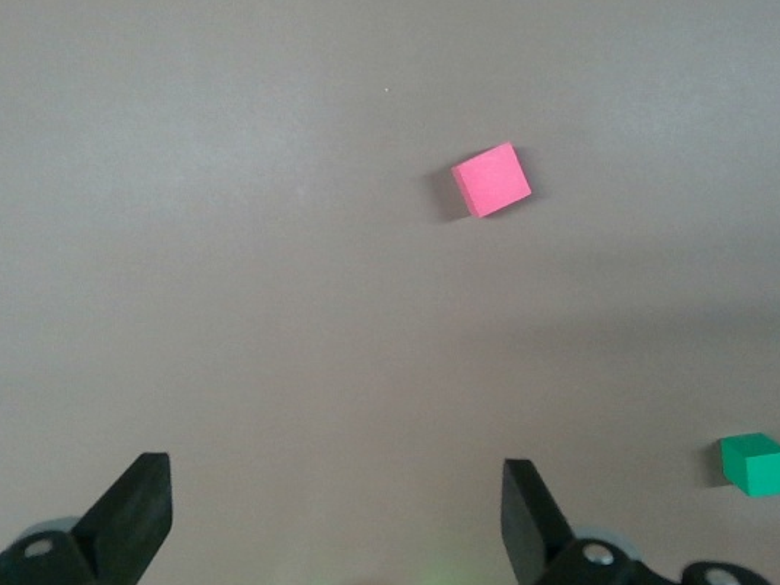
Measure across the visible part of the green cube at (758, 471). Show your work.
Real size: about 6.8 cm
Opposite edges: (754, 434), (761, 495)
Size in pixels = sqrt((761 - 754)^2 + (495 - 434)^2) = 61 px
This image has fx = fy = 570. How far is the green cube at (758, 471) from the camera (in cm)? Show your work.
Distance = focal length * real size / size in pixels = 570 * 6.8 / 61 = 63.5 cm
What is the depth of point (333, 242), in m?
0.662
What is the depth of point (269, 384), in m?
0.692
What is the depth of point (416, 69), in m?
0.628
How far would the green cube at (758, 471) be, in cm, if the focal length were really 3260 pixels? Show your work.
Distance = focal length * real size / size in pixels = 3260 * 6.8 / 61 = 363.4 cm
